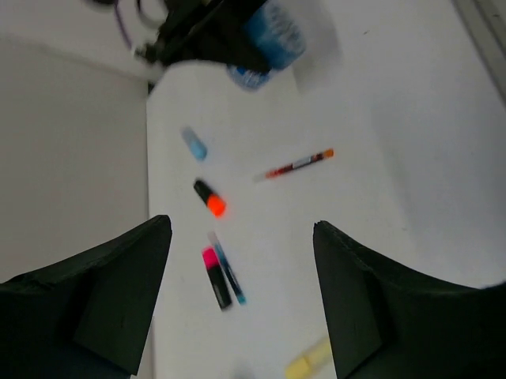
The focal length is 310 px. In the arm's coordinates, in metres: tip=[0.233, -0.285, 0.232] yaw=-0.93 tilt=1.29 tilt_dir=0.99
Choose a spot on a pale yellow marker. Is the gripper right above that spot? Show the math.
Pale yellow marker: pixel (317, 355)
Spot straight below the gripper: (423, 248)
Error right in the image ≈ -0.121 m
Error up in the image ≈ -0.112 m
Image right, in the arm's axes = (cos(yaw), sin(yaw)) = (cos(-0.93), sin(-0.93)) = (0.598, -0.802)
Image up, in the arm's axes = (-sin(yaw), cos(yaw)) = (0.802, 0.598)
Move = error right · image right + error up · image up = -0.121 · (0.598, -0.802) + (-0.112) · (0.802, 0.598) = (-0.162, 0.030) m
Goal = tip + move = (0.233, -0.285) + (-0.162, 0.030) = (0.071, -0.255) m
Distance to move = √((-0.162)² + 0.030²) = 0.165 m
Lined up (within 0.02 m)? 0.165 ≥ 0.02, so no
